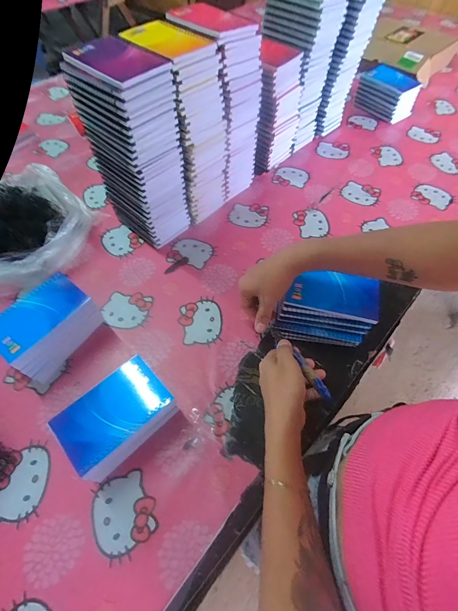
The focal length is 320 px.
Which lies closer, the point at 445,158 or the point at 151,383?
the point at 151,383

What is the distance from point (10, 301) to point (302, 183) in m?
0.638

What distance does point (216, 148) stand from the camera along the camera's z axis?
0.570m

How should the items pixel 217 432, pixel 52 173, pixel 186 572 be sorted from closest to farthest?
pixel 186 572
pixel 217 432
pixel 52 173

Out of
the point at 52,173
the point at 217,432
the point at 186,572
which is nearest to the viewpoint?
the point at 186,572

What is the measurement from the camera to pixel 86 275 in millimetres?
587

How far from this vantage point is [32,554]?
0.367m

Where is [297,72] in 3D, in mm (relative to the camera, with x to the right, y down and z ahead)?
(135, -459, 627)

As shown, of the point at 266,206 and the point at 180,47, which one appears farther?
the point at 266,206

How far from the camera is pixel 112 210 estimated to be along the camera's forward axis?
675mm

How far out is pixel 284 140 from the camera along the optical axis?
0.719 meters

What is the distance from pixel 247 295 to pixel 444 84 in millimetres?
1090

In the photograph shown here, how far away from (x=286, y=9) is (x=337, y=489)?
0.797 m

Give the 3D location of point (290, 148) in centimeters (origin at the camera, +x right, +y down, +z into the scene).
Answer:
(15.0, -38.4, 77.8)

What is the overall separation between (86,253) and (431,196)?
29.42 inches

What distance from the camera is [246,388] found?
1.541 feet

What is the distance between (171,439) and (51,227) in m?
0.474

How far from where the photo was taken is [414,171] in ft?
2.488

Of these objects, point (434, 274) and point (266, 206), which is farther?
point (266, 206)

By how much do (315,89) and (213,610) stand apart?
1.517 metres

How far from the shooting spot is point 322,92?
2.407ft

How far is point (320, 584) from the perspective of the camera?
0.275m

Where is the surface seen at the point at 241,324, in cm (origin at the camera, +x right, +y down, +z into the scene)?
(2.1, 3.1, 52.8)
